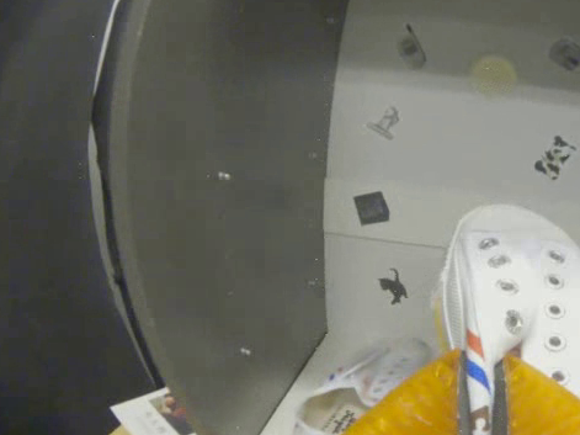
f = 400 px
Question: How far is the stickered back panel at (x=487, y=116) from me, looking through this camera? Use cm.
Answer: ~36.2 centimeters

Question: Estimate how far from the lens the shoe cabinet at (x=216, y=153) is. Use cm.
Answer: ~25.7 centimeters

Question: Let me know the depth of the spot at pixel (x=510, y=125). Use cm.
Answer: ~35.3 centimeters

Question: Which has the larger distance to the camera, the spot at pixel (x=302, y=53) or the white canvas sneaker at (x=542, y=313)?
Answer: the spot at pixel (x=302, y=53)

